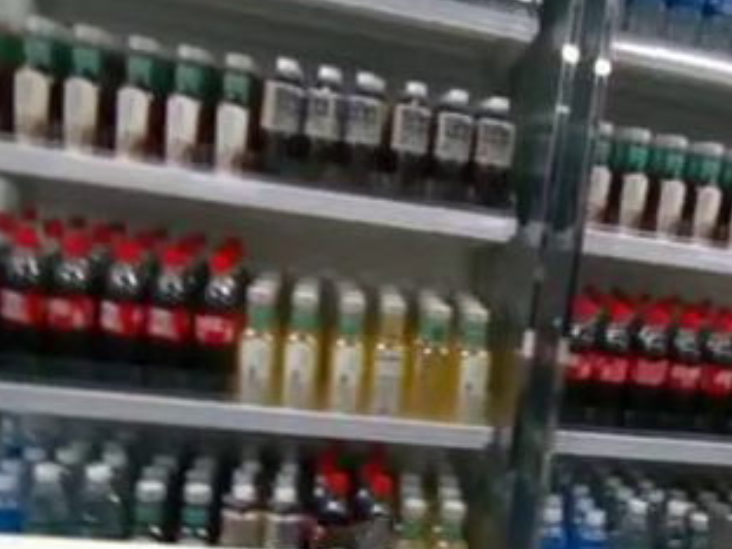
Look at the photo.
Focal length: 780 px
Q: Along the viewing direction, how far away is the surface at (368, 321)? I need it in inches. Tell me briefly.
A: The z-distance from the camera to the surface at (368, 321) is 53.8 in.
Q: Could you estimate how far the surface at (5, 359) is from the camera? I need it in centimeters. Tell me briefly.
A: The surface at (5, 359) lies at roughly 132.0 cm from the camera.
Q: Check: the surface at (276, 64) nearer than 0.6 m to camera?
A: no
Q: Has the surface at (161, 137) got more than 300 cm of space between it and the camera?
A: no
